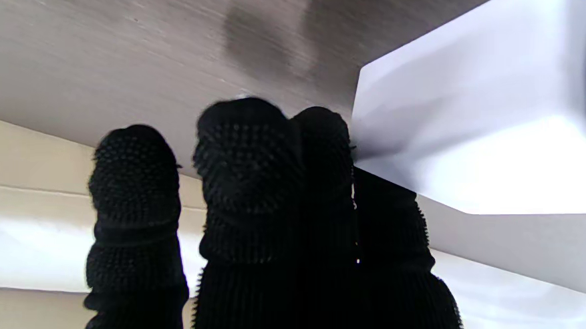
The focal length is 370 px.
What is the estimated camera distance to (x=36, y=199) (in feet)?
1.044

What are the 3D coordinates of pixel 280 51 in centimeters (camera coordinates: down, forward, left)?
(-3.3, 10.4, 0.4)

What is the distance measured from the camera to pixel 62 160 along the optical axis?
1.088ft

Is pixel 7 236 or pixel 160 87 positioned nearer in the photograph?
pixel 160 87

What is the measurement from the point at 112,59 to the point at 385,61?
0.100 m

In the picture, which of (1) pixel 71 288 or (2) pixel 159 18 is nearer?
(2) pixel 159 18

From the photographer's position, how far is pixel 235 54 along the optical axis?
11.1 cm

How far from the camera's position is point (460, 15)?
74 millimetres

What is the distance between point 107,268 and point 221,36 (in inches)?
2.68

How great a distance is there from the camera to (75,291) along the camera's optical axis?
1.018ft

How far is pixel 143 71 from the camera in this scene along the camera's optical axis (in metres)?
0.136

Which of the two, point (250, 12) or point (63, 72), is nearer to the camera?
point (250, 12)

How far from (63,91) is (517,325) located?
0.544m

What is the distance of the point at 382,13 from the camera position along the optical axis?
0.080m

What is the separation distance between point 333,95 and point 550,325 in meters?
0.546

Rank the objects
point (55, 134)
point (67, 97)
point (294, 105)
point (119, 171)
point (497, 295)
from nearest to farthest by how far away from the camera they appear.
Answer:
1. point (119, 171)
2. point (294, 105)
3. point (67, 97)
4. point (55, 134)
5. point (497, 295)

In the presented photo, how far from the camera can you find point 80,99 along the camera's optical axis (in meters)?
0.186

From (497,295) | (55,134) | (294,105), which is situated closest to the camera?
(294,105)

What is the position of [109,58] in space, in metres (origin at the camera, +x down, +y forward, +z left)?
(-0.039, 0.132, 0.067)

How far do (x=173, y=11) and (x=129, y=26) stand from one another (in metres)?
0.021

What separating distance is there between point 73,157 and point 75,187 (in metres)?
0.028

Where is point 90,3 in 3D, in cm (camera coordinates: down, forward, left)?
(-4.6, 10.1, 5.7)

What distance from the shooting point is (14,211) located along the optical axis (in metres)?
0.309
